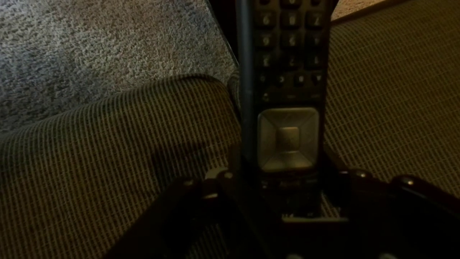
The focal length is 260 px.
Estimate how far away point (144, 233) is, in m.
0.088
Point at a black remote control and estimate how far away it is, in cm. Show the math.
Position in the image: (283, 25)
Endpoints: (240, 94), (325, 94)
Apparent size = 325 - 240 = 85 px
True size ≈ 4.5 cm
Depth = focal length * true size / apparent size = 260 * 4.5 / 85 = 13.8 cm
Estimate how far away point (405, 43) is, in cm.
30.2
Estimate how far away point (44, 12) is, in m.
0.829
